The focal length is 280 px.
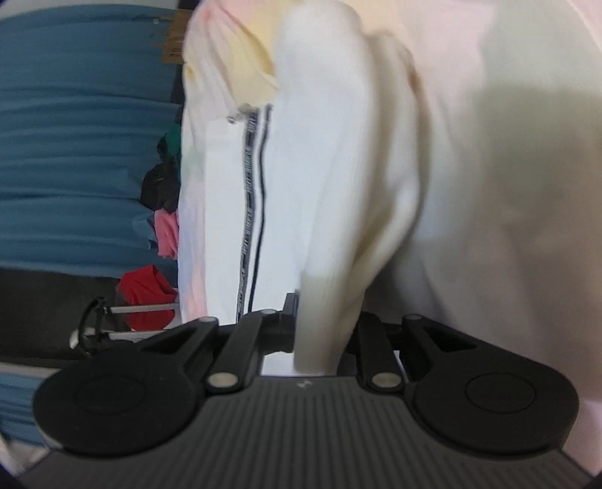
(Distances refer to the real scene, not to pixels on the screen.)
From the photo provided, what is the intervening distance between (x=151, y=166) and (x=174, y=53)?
636 millimetres

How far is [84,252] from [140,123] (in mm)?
779

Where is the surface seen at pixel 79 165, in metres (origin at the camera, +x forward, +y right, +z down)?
(1.115, -1.240, -0.388)

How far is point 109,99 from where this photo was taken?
44.20 inches

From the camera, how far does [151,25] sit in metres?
1.144

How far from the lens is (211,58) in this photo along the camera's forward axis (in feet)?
1.139

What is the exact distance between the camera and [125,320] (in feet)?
3.576

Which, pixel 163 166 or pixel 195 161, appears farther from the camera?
pixel 163 166

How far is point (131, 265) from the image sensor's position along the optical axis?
1.337 metres

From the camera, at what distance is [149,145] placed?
133.8cm

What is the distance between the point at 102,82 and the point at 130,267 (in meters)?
1.084

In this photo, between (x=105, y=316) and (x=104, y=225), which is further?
(x=104, y=225)

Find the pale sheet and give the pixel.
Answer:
(507,187)

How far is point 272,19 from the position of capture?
8.57 inches

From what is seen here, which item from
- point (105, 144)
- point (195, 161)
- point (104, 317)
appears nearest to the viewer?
point (195, 161)

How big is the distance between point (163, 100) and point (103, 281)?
44.37 inches

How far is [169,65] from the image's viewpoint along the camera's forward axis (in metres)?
1.283

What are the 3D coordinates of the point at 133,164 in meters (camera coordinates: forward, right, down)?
(1.304, -0.966, -0.399)
